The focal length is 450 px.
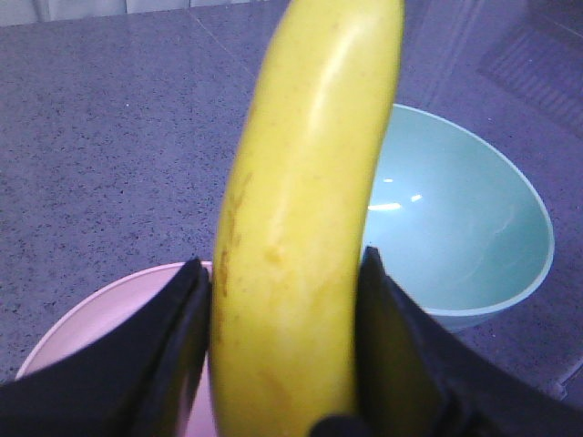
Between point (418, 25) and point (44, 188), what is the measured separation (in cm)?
63.4

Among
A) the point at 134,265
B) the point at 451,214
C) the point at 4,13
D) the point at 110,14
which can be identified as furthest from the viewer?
the point at 110,14

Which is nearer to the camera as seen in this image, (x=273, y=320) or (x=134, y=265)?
(x=273, y=320)

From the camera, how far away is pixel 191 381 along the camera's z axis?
0.326 ft

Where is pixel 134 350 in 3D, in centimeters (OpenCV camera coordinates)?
(-2.7, 2.6, 7.6)

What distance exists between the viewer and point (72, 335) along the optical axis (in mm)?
271

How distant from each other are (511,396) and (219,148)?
0.40 metres

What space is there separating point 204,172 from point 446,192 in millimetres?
218

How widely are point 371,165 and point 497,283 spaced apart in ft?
0.79

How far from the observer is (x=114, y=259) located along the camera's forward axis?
0.34 metres

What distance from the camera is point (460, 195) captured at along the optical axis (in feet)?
1.22

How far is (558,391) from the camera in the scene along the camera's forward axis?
0.32 meters

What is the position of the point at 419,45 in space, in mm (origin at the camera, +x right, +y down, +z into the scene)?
(199, -240, 704)

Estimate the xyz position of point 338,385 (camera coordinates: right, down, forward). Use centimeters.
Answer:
(1.1, 4.3, 10.4)

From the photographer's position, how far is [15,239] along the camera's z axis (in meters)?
0.33

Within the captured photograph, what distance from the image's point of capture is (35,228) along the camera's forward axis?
344 mm

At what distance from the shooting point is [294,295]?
98 millimetres

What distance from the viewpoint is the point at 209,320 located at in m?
0.11

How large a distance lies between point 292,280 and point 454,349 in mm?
35

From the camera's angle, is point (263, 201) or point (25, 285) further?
point (25, 285)

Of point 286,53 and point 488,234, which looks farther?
point 488,234

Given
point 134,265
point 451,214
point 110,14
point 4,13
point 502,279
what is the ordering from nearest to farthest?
point 502,279
point 134,265
point 451,214
point 4,13
point 110,14

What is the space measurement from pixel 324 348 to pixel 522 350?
304 mm
